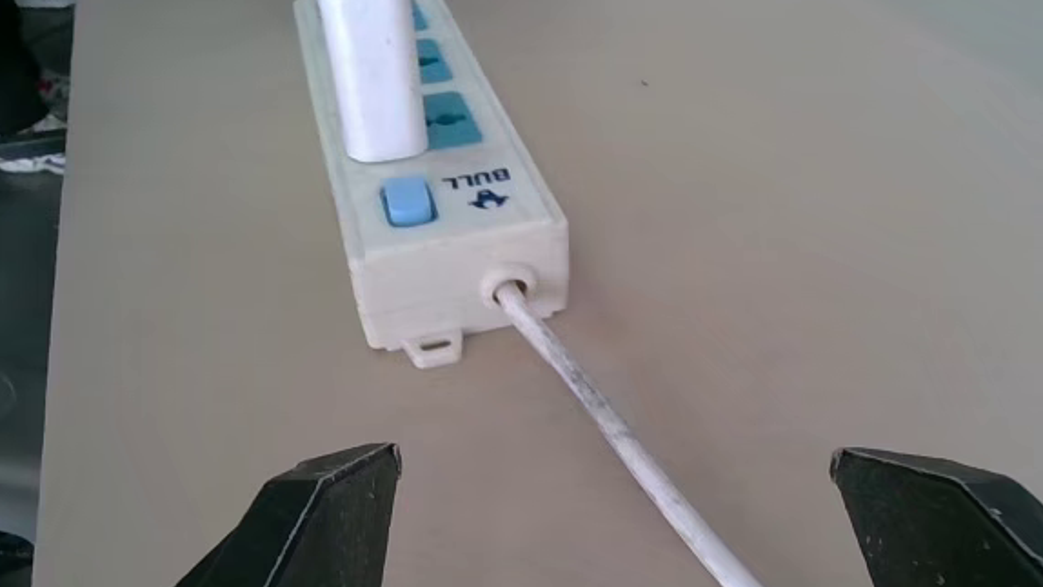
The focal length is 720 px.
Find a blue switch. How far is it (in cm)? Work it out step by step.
Pixel: (406, 198)
Edge pixels: (382, 206), (432, 196)
Span in the image = sqrt((432 - 382)^2 + (206 - 196)^2) = 51 px
True span ≈ 1.4 cm
Distance from the camera = focal length * true span / span in the image = 720 * 1.4 / 51 = 19.8 cm
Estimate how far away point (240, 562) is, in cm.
6.5
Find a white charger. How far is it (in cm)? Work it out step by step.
Pixel: (367, 62)
Edge pixels: (330, 63), (417, 51)
Span in the image = sqrt((417 - 330)^2 + (63 - 51)^2) = 88 px
True span ≈ 2.3 cm
Distance from the camera = focal length * true span / span in the image = 720 * 2.3 / 88 = 18.8 cm
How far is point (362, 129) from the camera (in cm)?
20.0
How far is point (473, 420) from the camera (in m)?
0.205
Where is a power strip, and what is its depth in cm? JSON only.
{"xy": [435, 233], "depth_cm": 19.0}
